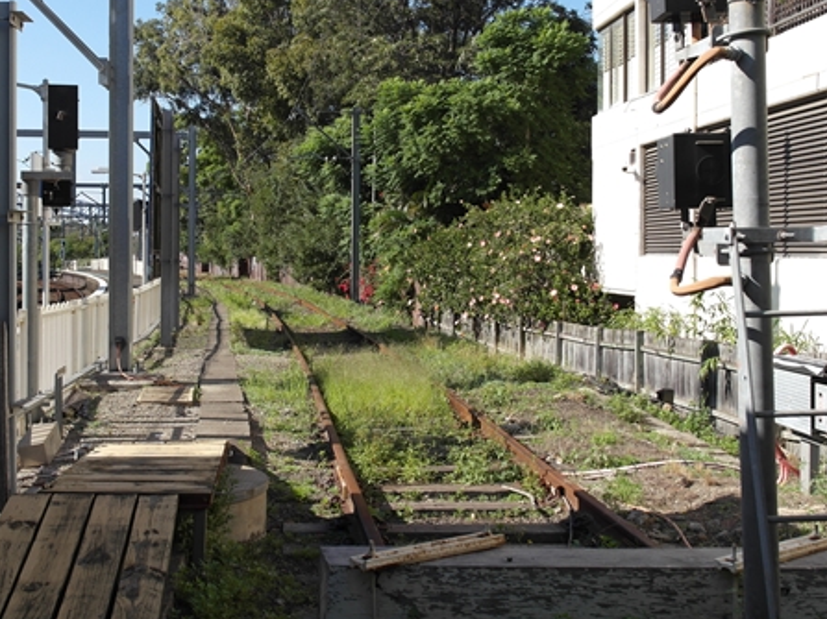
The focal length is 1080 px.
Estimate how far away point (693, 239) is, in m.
4.08
